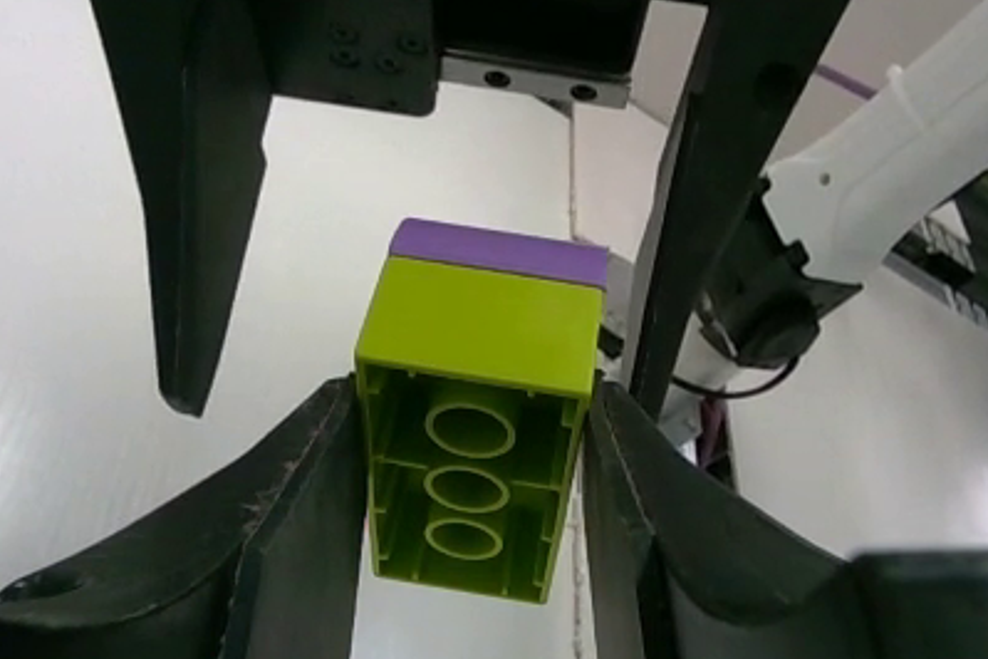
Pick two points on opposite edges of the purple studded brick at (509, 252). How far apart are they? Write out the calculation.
Physical size ≈ 3.1 cm
Edge pixels: (394, 235), (605, 268)
Apparent size = √((605 − 394)² + (268 − 235)²) = 214 px
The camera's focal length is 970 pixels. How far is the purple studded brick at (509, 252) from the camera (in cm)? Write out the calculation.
Depth = focal length × physical size ÷ apparent size = 970 × 3.1 ÷ 214 = 14.1 cm
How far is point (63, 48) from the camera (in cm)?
50.4
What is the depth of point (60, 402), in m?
0.396
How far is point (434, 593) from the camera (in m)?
0.451
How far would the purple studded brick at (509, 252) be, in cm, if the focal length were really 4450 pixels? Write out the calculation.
Depth = focal length × physical size ÷ apparent size = 4450 × 3.1 ÷ 214 = 64.5 cm
